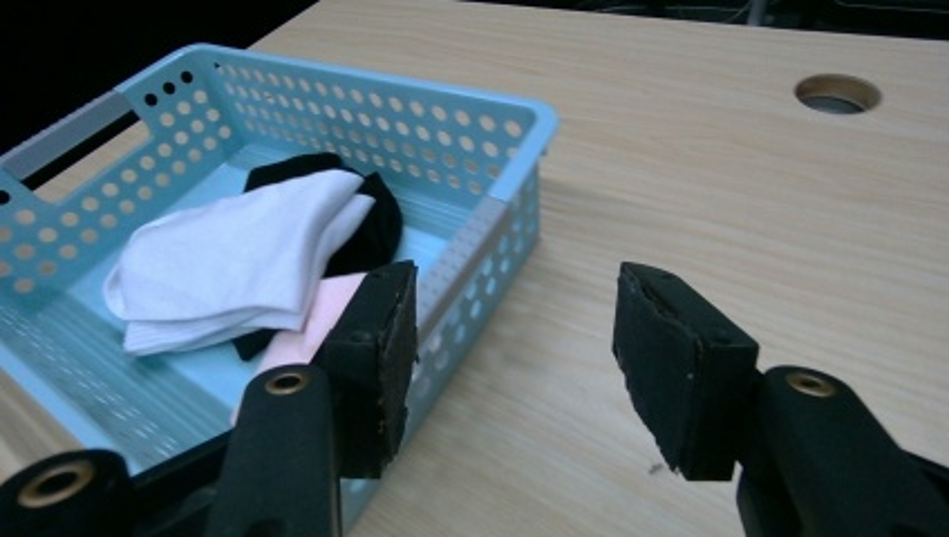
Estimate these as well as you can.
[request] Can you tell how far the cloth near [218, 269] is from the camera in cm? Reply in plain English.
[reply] The z-distance from the camera to the cloth near [218, 269] is 26.5 cm.
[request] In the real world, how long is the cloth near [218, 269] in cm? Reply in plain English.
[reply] In real life, the cloth near [218, 269] is about 14.0 cm long.
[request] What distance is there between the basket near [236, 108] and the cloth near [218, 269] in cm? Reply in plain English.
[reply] As the crow flies, the basket near [236, 108] to the cloth near [218, 269] is 16.6 cm.
